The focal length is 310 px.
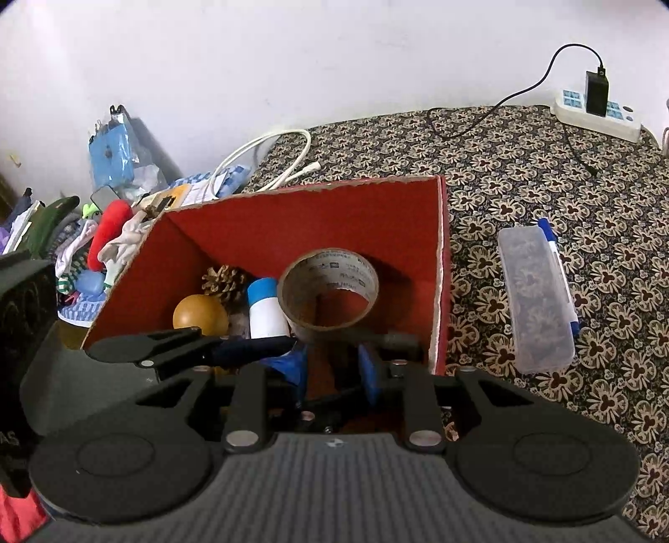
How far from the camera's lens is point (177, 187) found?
2.157 feet

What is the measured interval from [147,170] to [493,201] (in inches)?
31.80

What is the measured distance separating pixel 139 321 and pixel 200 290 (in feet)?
0.297

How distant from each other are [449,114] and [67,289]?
0.922 meters

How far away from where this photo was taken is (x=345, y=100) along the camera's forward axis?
0.539 metres

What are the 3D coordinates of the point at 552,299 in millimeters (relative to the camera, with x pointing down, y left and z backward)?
(24, -189, -225)

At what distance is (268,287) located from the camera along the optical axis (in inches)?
12.81

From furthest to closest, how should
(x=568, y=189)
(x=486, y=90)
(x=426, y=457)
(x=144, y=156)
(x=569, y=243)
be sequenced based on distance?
(x=144, y=156)
(x=486, y=90)
(x=568, y=189)
(x=569, y=243)
(x=426, y=457)

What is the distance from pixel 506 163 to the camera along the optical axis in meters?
0.363

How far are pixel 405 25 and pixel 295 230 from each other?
41.9cm

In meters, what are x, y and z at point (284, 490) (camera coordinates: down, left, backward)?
(0.037, 0.009, -0.042)

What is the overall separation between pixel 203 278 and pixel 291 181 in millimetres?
228

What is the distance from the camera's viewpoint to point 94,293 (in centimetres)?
53.8

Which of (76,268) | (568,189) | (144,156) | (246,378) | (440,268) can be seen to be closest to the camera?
(246,378)

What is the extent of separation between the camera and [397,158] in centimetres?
43.9

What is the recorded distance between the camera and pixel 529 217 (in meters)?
0.299

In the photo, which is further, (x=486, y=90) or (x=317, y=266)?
(x=486, y=90)

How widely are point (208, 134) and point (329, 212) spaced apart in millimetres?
590

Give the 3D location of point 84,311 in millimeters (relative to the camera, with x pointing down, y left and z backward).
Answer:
(89, 565, -527)

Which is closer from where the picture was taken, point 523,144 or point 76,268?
point 523,144

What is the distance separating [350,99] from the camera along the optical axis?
53.5 centimetres

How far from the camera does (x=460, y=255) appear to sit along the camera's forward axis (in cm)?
30.1

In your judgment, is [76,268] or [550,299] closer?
[550,299]
